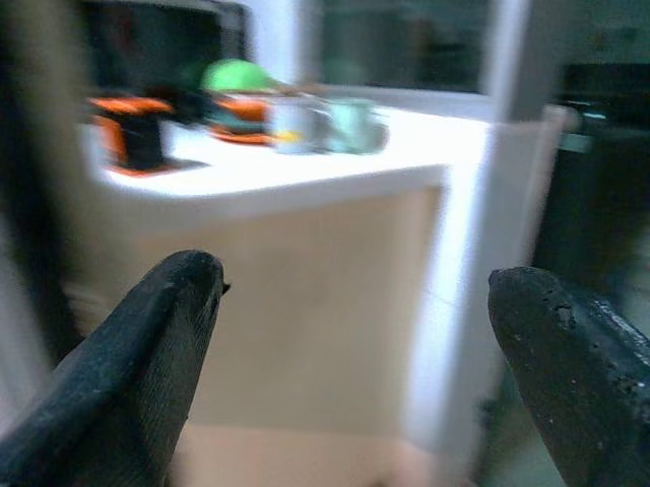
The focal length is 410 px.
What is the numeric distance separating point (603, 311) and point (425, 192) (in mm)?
630

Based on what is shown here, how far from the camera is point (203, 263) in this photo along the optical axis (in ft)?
0.299

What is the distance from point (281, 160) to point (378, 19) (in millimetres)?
453

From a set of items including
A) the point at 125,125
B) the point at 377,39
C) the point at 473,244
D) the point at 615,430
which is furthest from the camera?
the point at 377,39

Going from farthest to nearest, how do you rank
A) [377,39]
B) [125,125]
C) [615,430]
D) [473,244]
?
[377,39] → [473,244] → [125,125] → [615,430]

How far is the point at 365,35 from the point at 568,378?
3.007 ft

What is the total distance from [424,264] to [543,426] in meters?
0.678

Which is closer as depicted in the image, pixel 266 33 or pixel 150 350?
pixel 150 350

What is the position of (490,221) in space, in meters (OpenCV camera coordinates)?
(0.276, -0.029, 0.679)

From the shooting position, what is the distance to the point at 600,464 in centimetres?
6.5

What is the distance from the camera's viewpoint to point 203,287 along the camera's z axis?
0.088m

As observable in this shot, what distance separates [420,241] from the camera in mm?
715

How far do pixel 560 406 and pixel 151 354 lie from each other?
0.071 meters

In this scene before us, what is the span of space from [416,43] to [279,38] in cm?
32.0

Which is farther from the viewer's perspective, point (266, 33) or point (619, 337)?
point (266, 33)

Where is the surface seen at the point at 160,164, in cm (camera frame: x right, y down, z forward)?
(-21.4, -9.8, 53.9)

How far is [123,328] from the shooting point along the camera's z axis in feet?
0.213

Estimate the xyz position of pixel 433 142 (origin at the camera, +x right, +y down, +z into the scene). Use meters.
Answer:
(0.184, -0.162, 0.689)

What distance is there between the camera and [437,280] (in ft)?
2.453

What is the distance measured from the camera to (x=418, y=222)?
0.696 m

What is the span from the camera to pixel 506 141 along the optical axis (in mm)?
643

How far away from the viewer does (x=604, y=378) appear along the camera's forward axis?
0.062m

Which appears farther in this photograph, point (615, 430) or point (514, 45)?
point (514, 45)
